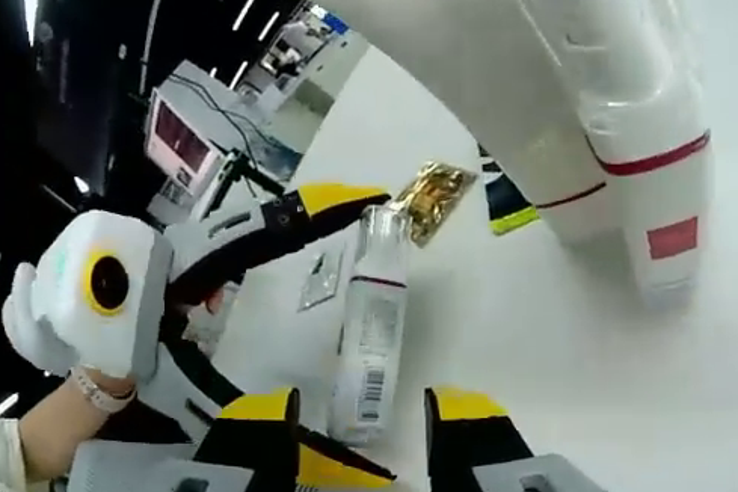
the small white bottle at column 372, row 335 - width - 2.8cm
